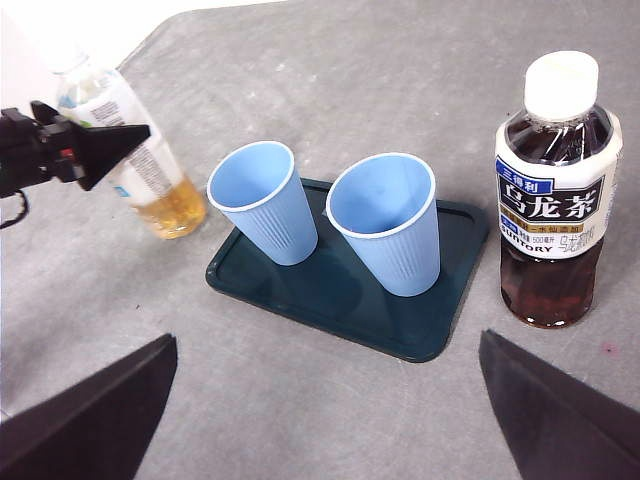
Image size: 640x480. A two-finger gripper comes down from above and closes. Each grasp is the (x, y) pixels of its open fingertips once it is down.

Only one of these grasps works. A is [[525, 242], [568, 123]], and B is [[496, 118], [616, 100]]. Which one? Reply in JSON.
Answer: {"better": "B", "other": "finger_hits_object"}

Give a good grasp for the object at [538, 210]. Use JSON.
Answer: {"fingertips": [[491, 134], [625, 131]]}

